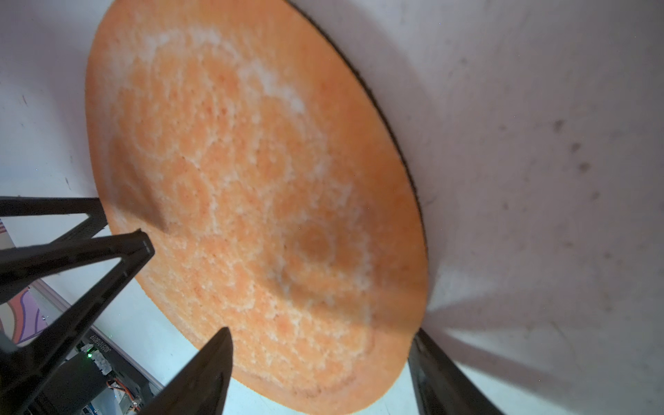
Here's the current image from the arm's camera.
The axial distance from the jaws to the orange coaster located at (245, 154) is 21 mm.
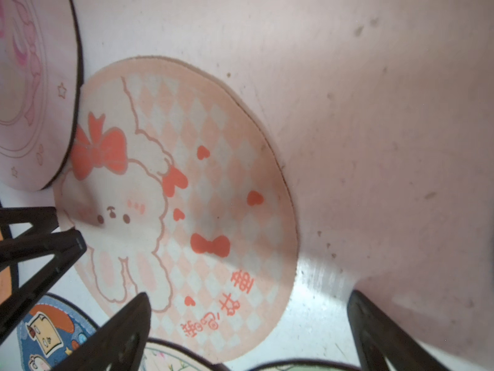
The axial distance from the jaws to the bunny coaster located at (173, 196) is 45 mm.
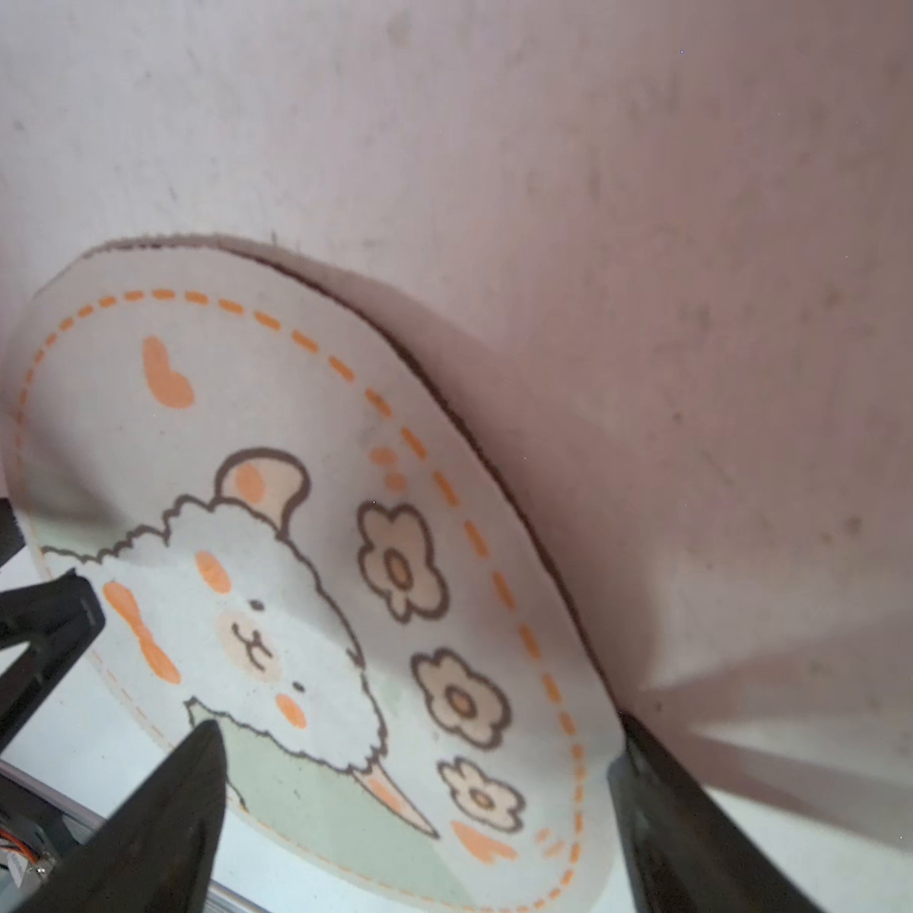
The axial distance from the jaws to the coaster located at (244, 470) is 31 mm.
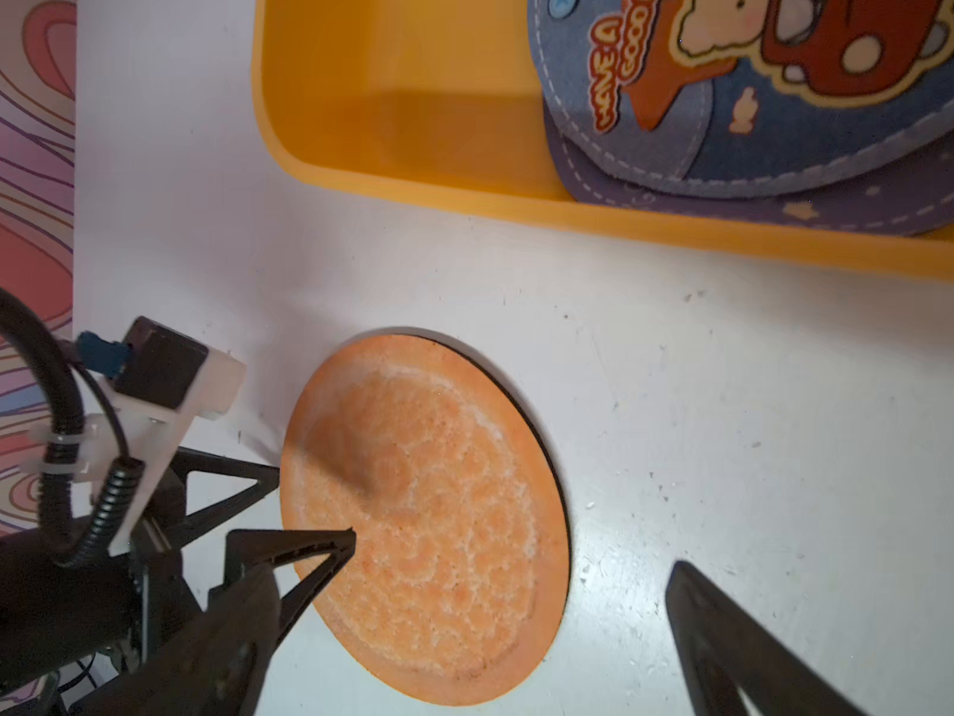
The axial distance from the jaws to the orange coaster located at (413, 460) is 135 mm.
